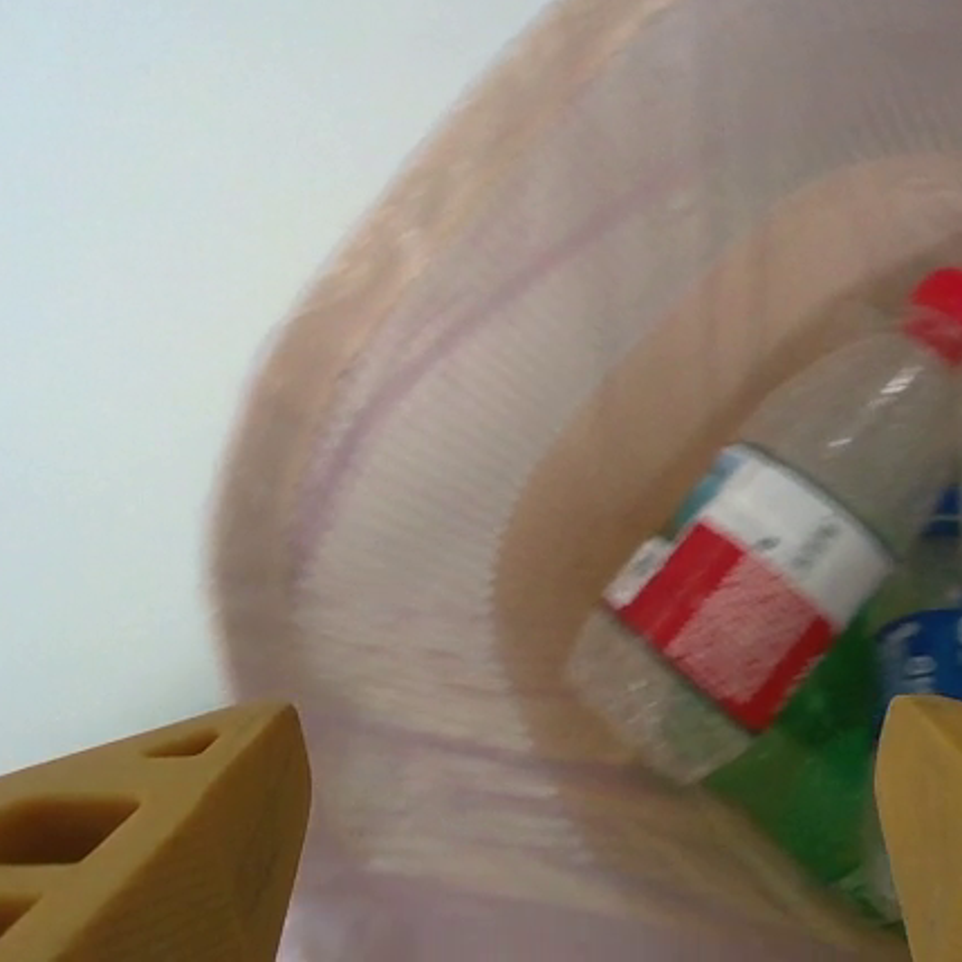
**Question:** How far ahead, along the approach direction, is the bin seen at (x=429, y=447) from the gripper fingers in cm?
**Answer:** 18.1

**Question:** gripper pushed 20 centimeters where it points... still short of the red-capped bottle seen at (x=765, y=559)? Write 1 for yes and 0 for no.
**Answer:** 0

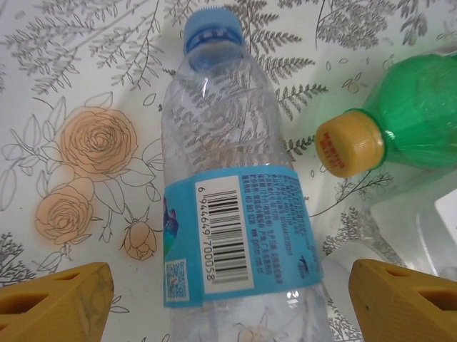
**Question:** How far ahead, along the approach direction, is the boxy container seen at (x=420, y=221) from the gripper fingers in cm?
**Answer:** 4.2

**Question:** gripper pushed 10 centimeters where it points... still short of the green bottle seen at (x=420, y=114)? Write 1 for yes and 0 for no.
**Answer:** 0

